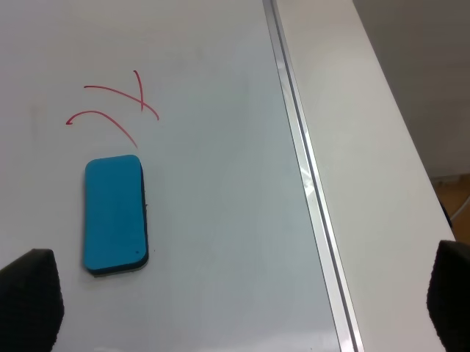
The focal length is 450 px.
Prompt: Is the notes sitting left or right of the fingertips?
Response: Left, judging by the image.

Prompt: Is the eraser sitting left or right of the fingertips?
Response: Left, judging by the image.

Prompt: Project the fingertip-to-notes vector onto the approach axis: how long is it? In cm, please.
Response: The notes: 42.7 cm.

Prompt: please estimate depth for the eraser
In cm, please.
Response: Maybe 39.7 cm.

